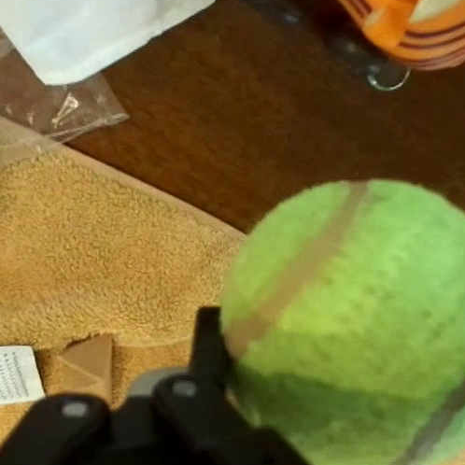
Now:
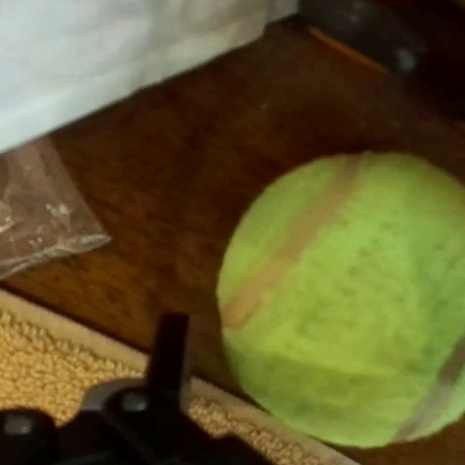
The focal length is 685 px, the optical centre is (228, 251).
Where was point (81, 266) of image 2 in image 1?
[111, 132]
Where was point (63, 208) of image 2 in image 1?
[102, 98]
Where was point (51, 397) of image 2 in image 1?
[95, 210]
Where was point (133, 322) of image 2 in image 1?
[140, 166]
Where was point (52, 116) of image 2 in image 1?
[110, 57]
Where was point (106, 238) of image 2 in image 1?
[126, 116]
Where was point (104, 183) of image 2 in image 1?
[124, 83]
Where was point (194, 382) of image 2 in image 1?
[177, 201]
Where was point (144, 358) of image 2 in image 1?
[148, 187]
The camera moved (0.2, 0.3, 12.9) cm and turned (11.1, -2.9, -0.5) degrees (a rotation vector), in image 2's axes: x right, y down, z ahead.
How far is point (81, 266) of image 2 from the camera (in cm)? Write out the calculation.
Same point in image 1: (111, 132)
Lens distortion: small
Corrected for the turn = (111, 132) rotated by (-11.1, 2.9, 0.5) degrees = (148, 265)
Parallax in x = 148 - 81 = 67 px
Pixels from centre = 148 - 228 = -80 px
Depth = (focal length * move right - pixels from centre * move ahead) / parallax = (685 * 0.2 - (-80) * 12.9) / 67 = (137 - (-1032)) / 67 = 1169 / 67 = 17.4 cm
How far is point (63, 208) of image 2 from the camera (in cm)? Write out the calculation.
Same point in image 1: (102, 98)
Lens distortion: small
Corrected for the turn = (102, 98) rotated by (-11.1, 2.9, 0.5) degrees = (141, 233)
Parallax in x = 141 - 63 = 78 px
Pixels from centre = 141 - 228 = -87 px
Depth = (focal length * move right - pixels from centre * move ahead) / parallax = (685 * 0.2 - (-87) * 12.9) / 78 = (137 - (-1122.3)) / 78 = 1259.3 / 78 = 16.1 cm
